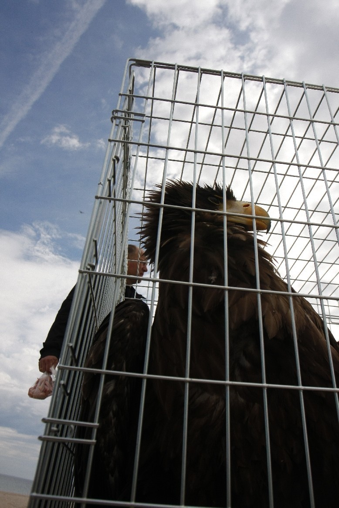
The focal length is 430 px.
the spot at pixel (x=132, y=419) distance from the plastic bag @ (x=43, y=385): 0.87 m
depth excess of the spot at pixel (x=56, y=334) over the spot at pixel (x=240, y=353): 1.03 m
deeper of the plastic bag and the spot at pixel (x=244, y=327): the plastic bag
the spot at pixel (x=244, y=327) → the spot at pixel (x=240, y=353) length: 0.10 m
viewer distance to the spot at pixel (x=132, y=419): 1.67 m
